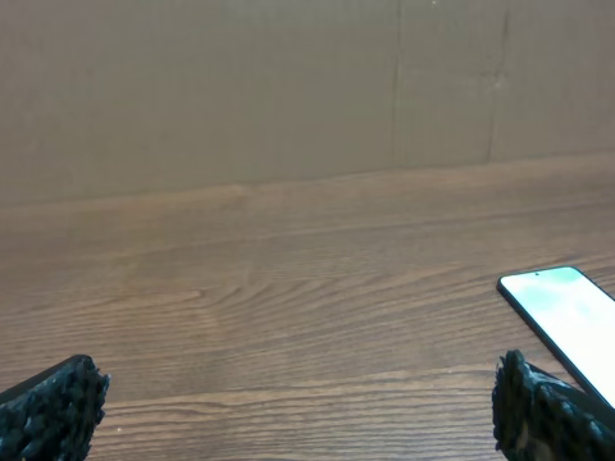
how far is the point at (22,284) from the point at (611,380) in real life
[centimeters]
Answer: It's about 53.1cm.
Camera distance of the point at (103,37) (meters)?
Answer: Approximately 0.523m.
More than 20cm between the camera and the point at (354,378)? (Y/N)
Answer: Y
